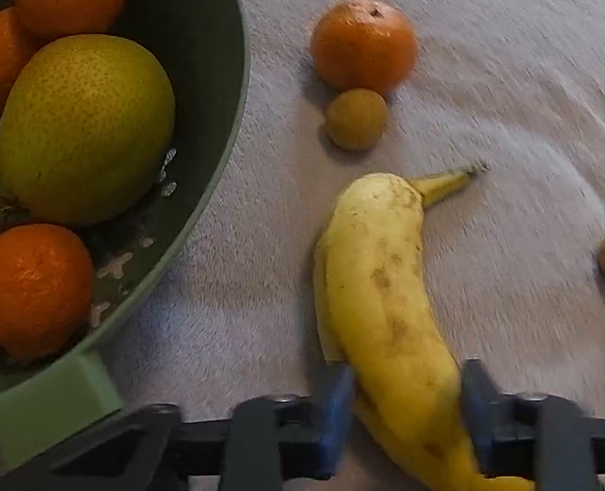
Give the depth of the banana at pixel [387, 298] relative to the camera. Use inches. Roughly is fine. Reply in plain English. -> The distance between the lens and the banana at pixel [387, 298] is 7 in.
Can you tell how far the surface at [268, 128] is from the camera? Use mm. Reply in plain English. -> The z-distance from the camera to the surface at [268, 128] is 228 mm.
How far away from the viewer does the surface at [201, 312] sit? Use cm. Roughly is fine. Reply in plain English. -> The depth of the surface at [201, 312] is 20 cm.
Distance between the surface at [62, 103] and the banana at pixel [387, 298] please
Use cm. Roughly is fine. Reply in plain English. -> Measured point to point, the surface at [62, 103] and the banana at pixel [387, 298] are 12 cm apart.
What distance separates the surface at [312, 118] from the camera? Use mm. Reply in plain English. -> Along the camera's viewing axis, the surface at [312, 118] is 233 mm out.
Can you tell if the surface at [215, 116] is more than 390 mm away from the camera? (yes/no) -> no
